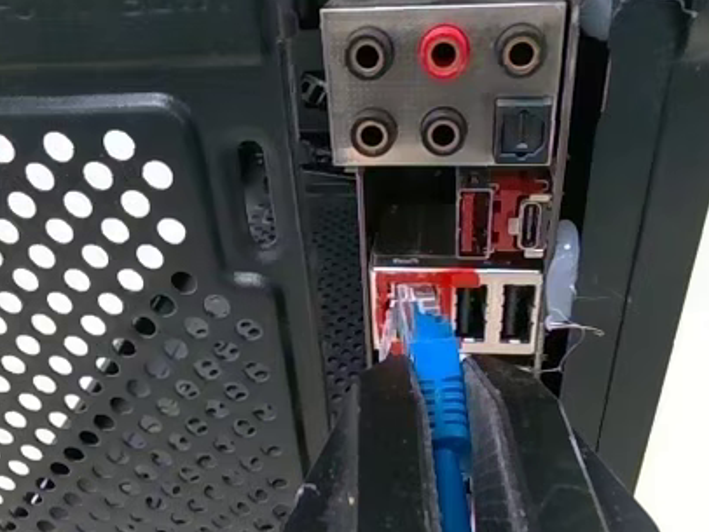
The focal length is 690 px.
What depth would a depth sensor at the camera report for pixel (540, 241)? The depth is 12.4 cm.
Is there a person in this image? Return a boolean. false
Locate a port with one point. Not visible? Then just say 'null'. (392, 293)
